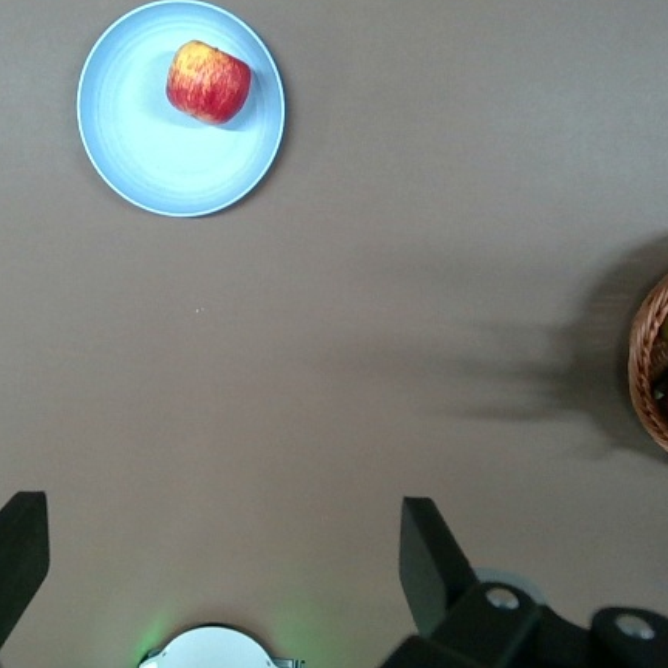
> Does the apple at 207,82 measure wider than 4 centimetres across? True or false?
True.
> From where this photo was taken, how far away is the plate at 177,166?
0.597 metres.
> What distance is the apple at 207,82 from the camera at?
0.518 metres.
